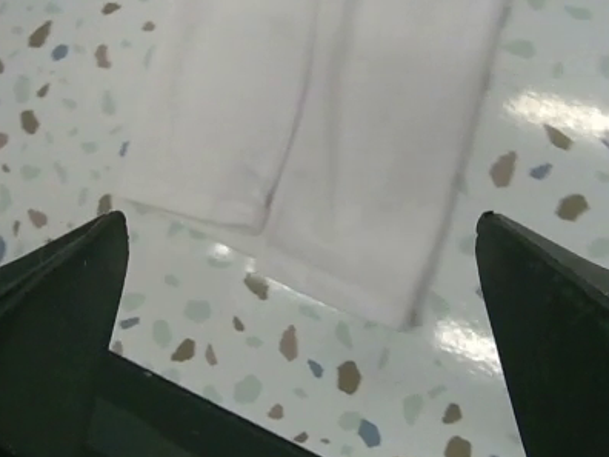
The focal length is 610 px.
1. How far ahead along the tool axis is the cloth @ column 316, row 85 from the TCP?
The cloth @ column 316, row 85 is 7.5 in ahead.
